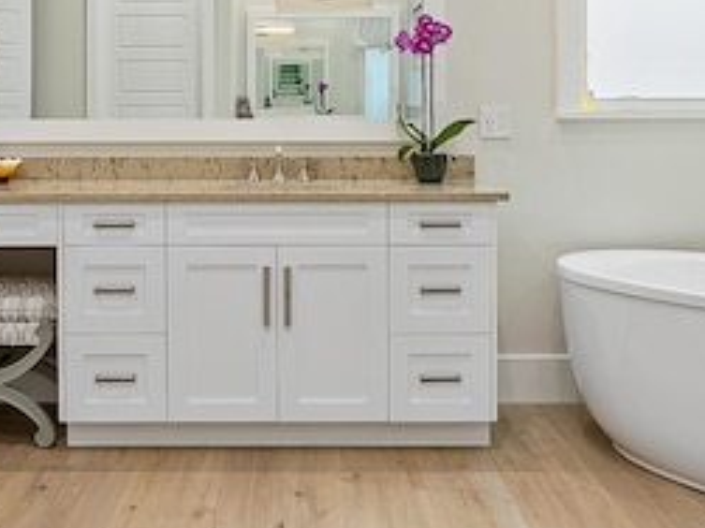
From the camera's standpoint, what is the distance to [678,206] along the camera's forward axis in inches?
148

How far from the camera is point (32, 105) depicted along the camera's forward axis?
353 centimetres

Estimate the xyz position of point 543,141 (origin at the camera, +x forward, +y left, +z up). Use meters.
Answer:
(3.69, -0.72, 0.47)

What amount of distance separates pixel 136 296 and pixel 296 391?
607 mm

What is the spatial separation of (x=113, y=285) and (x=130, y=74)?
2.89 ft

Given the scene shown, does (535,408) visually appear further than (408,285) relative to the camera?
Yes

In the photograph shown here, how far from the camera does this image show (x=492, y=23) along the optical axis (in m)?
3.61

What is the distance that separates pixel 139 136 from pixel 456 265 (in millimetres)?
1297

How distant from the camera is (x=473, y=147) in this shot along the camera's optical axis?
367 cm

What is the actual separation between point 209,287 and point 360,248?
1.67ft

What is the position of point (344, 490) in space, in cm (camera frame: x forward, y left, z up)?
(293, 3, -65)

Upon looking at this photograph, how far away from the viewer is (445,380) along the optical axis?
324 cm

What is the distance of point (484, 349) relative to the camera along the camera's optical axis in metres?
3.23

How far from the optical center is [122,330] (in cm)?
313

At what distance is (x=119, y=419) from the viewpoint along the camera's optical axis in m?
3.17

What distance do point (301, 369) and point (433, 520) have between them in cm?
69

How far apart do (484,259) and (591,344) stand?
0.42 meters

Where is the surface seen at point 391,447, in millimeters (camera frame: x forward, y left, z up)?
(3295, -120, -592)

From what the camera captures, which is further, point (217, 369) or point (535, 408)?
point (535, 408)

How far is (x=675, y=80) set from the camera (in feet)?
12.3
